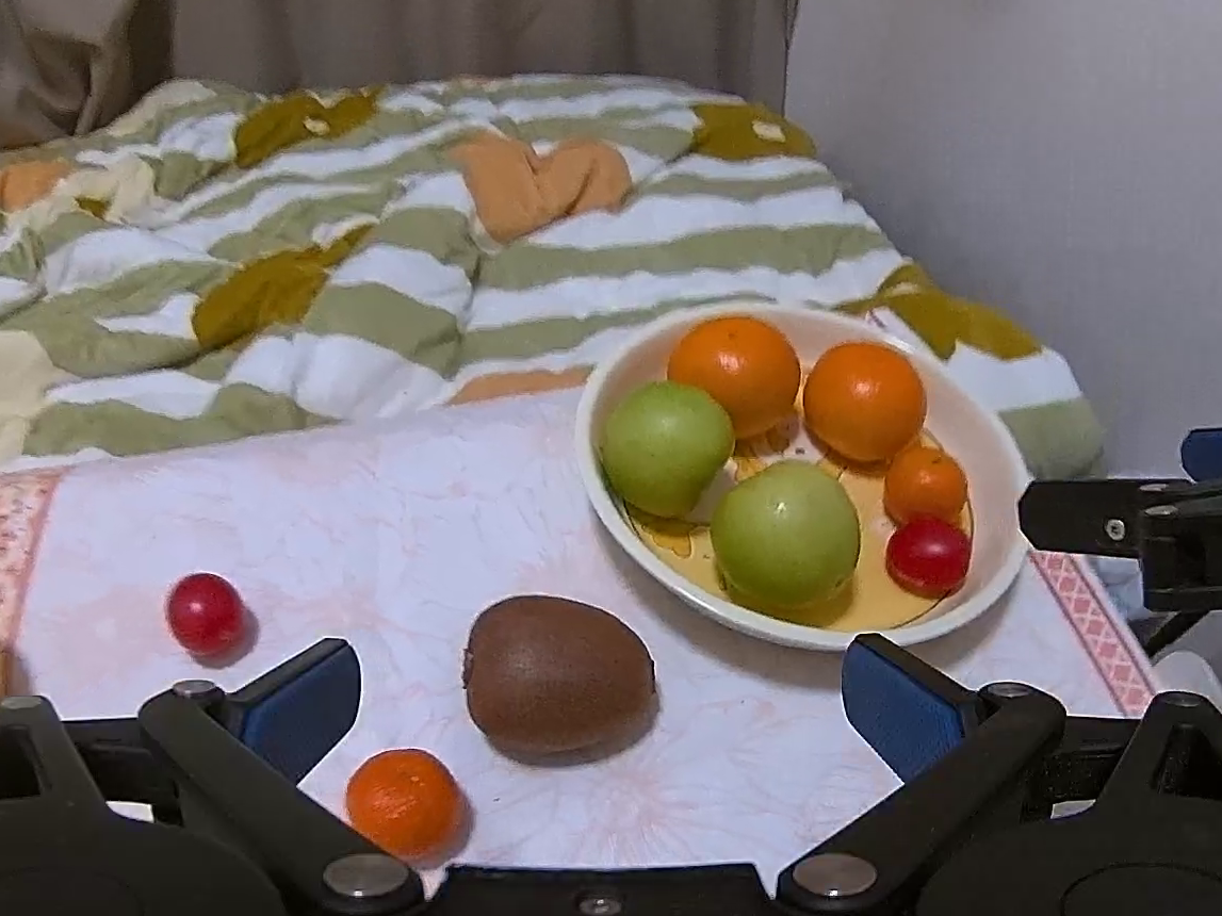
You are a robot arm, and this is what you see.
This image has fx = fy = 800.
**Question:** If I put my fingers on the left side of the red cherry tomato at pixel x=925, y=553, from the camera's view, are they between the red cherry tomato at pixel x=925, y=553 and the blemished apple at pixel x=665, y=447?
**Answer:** yes

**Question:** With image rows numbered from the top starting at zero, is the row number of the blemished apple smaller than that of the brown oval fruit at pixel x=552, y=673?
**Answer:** yes

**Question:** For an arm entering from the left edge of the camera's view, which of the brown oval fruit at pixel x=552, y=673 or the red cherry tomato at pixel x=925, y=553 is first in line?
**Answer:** the brown oval fruit

